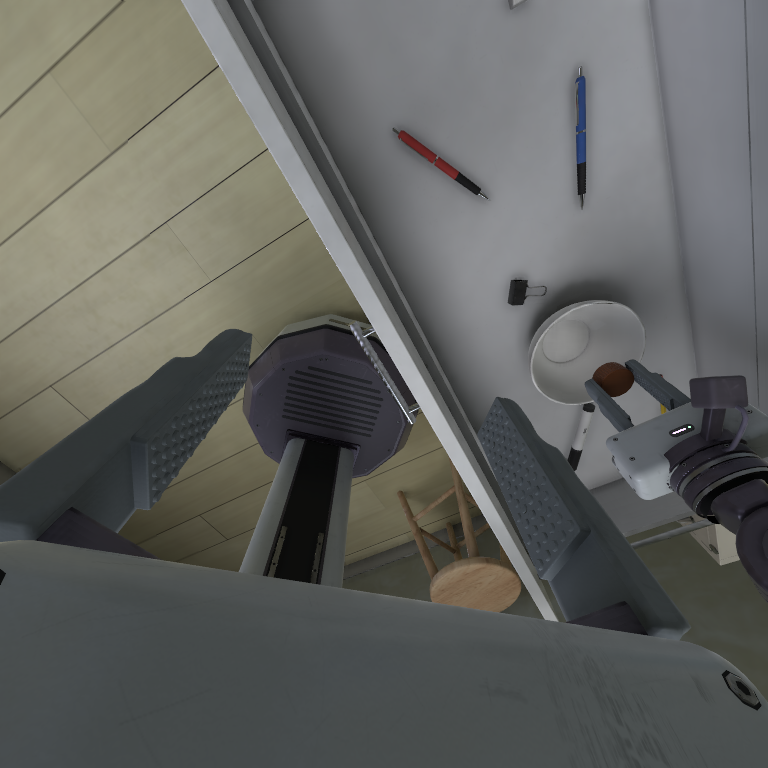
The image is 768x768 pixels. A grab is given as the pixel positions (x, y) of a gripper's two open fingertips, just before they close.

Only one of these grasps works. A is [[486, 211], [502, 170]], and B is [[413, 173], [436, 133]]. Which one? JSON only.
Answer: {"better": "B", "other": "off_balance"}

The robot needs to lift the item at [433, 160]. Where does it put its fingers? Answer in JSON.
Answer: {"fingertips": [[435, 180], [451, 151]]}

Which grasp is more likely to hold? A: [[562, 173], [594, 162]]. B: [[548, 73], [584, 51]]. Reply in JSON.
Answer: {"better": "A", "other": "misses"}

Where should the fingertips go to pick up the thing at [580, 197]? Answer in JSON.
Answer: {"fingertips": [[565, 148], [591, 140]]}

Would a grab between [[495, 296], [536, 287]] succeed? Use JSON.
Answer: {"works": true}

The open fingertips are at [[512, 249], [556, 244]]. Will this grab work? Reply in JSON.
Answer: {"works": false, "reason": "misses"}

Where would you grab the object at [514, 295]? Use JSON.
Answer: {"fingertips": [[502, 291], [529, 290]]}

